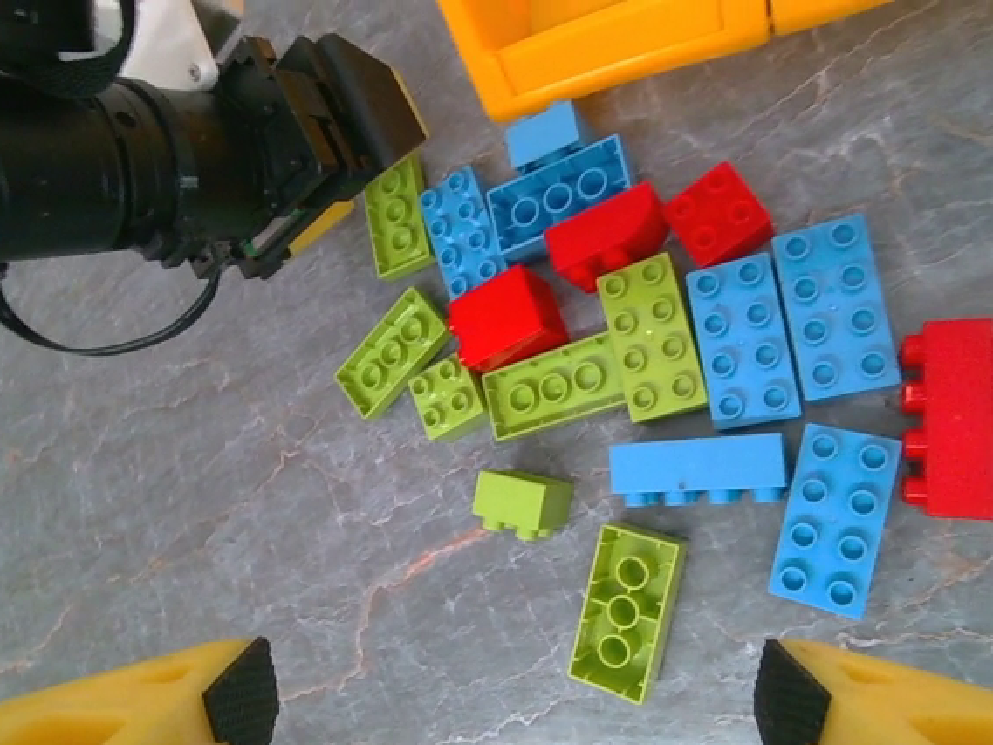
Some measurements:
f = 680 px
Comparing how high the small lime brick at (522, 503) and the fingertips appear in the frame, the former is higher.
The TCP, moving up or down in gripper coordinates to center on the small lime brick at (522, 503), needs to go 8 centimetres down.
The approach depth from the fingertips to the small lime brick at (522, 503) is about 17 centimetres.
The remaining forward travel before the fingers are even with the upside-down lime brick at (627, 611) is 14 centimetres.
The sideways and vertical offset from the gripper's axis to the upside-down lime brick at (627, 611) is 5 centimetres to the right and 12 centimetres down.
